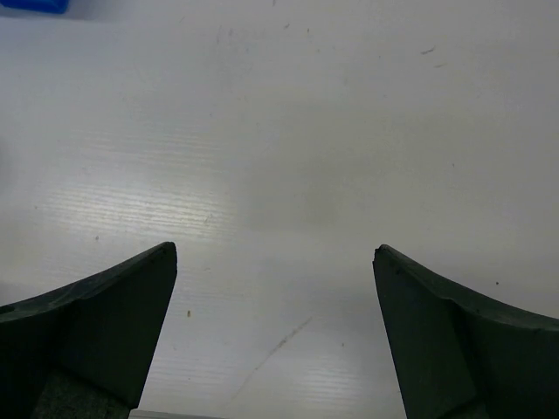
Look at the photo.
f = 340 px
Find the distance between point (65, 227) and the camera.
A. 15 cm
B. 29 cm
B
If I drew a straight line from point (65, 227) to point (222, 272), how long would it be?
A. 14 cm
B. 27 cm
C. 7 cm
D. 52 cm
A
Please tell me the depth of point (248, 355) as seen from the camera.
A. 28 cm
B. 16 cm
A
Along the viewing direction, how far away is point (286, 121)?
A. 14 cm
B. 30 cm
B
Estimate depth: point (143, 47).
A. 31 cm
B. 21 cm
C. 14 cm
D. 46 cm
A
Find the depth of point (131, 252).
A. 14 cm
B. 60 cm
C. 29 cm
C
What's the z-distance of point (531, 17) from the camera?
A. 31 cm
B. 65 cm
A
